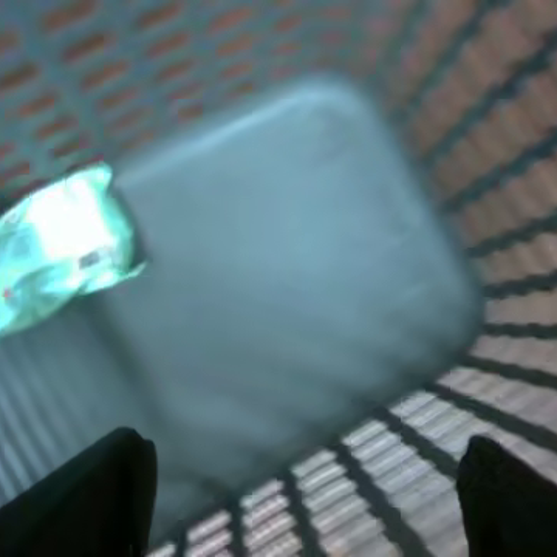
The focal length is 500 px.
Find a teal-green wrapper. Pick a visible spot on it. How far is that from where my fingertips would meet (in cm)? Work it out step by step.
Where the fingertips would meet: at (299, 457), depth ≈ 9.5 cm
Teal-green wrapper: at (31, 254), depth ≈ 30.3 cm
Forward = object depth − fingertip depth = 30.3 − 9.5 = 20.8 cm
Right of the fingertips ≈ -16.4 cm
Down from the fingertips ≈ -4.9 cm
Straight-line distance = √(forward² + right² + down²) = √(20.8² + (-16.4)² + (-4.9)²) = 26.9 cm
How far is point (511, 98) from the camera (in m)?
0.245
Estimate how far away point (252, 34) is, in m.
0.282
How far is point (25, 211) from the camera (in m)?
0.305
